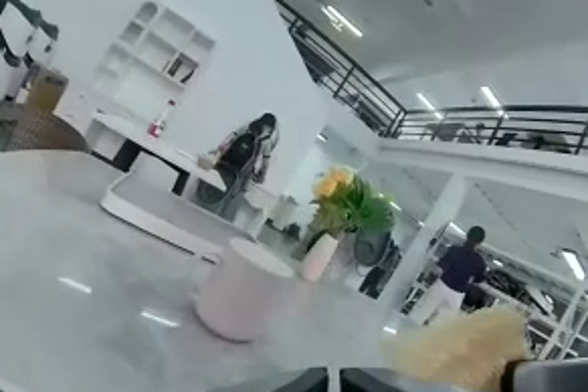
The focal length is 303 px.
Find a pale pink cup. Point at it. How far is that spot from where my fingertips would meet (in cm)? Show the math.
Where the fingertips would meet: at (354, 361), depth: about 11.0 cm
Pale pink cup: at (247, 291), depth: about 30.4 cm
Ahead = object depth - fingertip depth = 30.4 - 11.0 = 19.4 cm
Right of the fingertips: about -9.7 cm
Down from the fingertips: about 2.0 cm
Total distance = sqrt(ahead^2 + right^2 + down^2) = sqrt(19.4^2 + (-9.7)^2 + 2.0^2) = 21.8 cm
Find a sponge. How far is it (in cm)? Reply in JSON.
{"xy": [461, 350], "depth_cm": 14.3}
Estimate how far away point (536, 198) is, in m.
3.214
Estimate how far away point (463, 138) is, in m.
4.561
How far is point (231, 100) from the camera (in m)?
3.289
